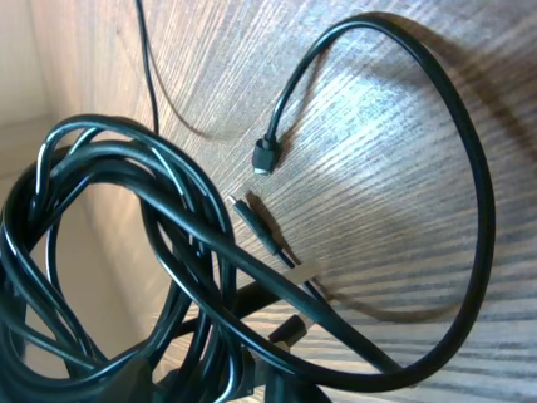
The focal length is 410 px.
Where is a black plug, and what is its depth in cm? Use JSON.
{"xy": [266, 146], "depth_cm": 18.1}
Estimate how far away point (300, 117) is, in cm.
16.2
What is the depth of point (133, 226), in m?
0.515
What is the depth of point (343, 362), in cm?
19.6
